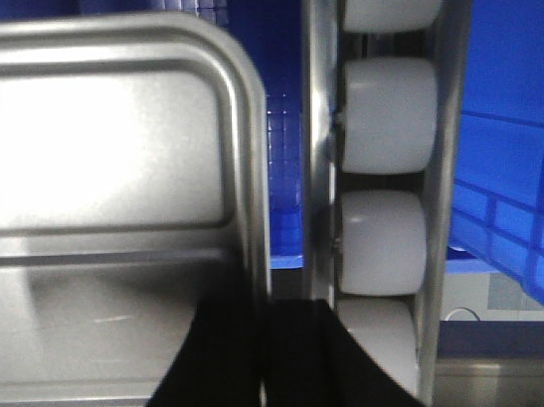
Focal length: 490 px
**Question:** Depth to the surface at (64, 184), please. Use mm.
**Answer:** 111 millimeters

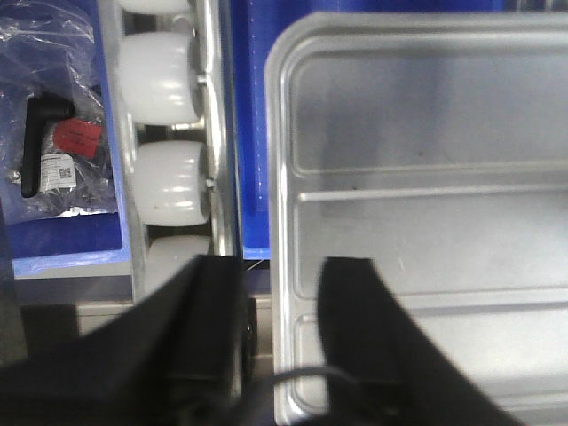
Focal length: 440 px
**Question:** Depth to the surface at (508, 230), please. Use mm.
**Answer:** 154 millimeters

